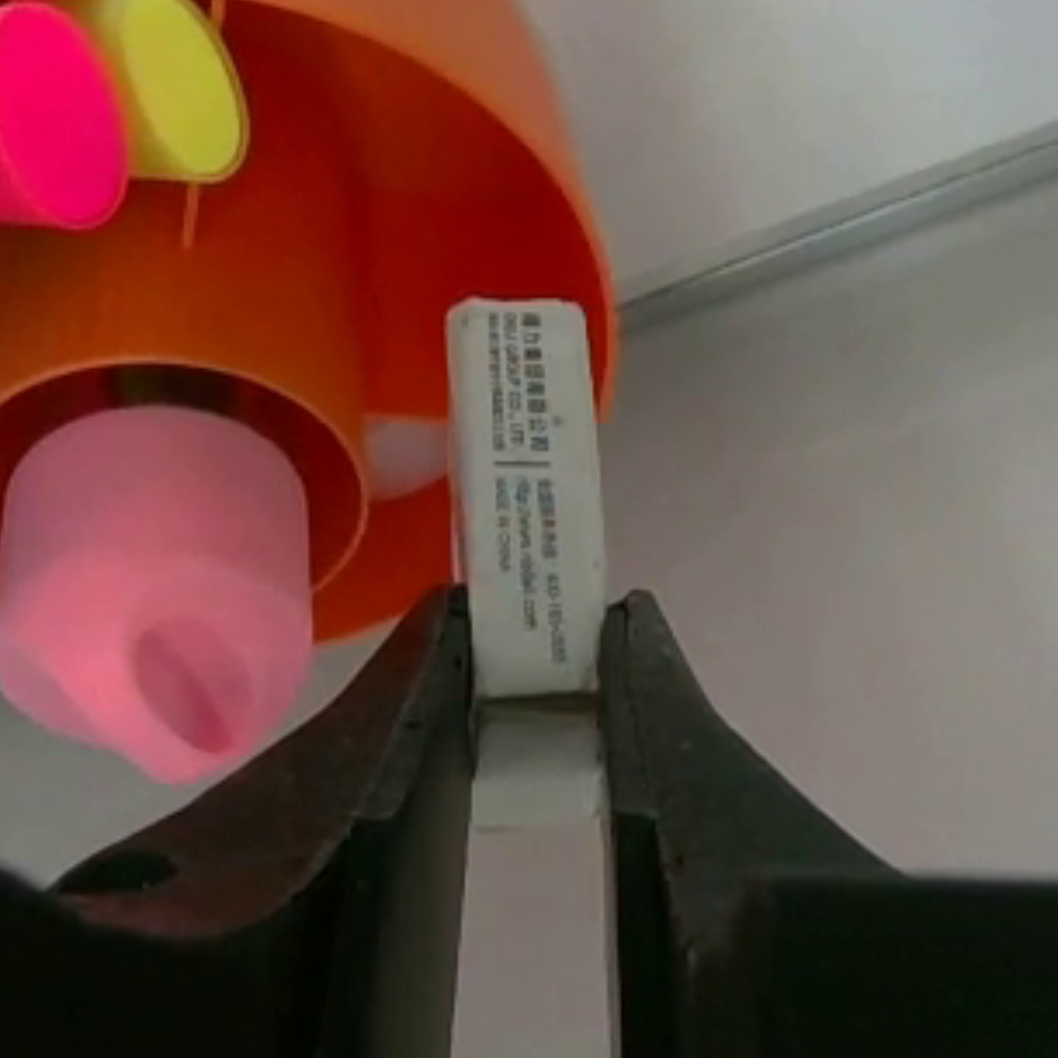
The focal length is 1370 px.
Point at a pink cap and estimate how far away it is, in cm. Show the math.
Pixel: (154, 563)
Edge pixels: (149, 407), (149, 775)
Size in the image = 775 - 407 = 368 px
Real size ≈ 4.9 cm
Distance from the camera = focal length × real size / size in the image = 1370 × 4.9 / 368 = 18.2 cm
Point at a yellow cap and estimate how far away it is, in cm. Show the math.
Pixel: (161, 50)
Edge pixels: (120, 96), (225, 49)
Size in the image = √((225 - 120)² + (96 - 49)²) = 115 px
Real size ≈ 1.5 cm
Distance from the camera = focal length × real size / size in the image = 1370 × 1.5 / 115 = 17.9 cm
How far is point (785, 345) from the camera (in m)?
0.390
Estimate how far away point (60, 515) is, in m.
0.175
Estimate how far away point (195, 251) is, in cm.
20.0
